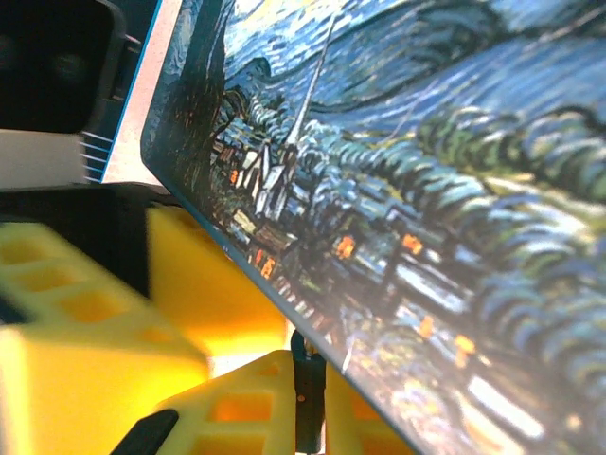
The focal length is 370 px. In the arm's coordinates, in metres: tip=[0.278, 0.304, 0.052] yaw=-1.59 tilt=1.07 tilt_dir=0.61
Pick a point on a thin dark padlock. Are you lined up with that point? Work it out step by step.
Thin dark padlock: pixel (309, 397)
Going straight down, the gripper lands at: (309, 369)
Gap right in the picture ≈ 0.008 m
Gap up in the picture ≈ -0.006 m
Picture right, in the arm's axes = (cos(yaw), sin(yaw)) = (cos(-1.59), sin(-1.59)) = (-0.019, -1.000)
Picture up, in the arm's axes = (-sin(yaw), cos(yaw)) = (1.000, -0.019)
Move = gap right * picture right + gap up * picture up = 0.008 * (-0.019, -1.000) + (-0.006) * (1.000, -0.019) = (-0.006, -0.008) m
Goal = tip + move = (0.278, 0.304) + (-0.006, -0.008) = (0.272, 0.296) m
Length of the move = sqrt((-0.006)^2 + (-0.008)^2) = 0.010 m
Lined up (within 0.02 m)? 0.010 < 0.02, so yes
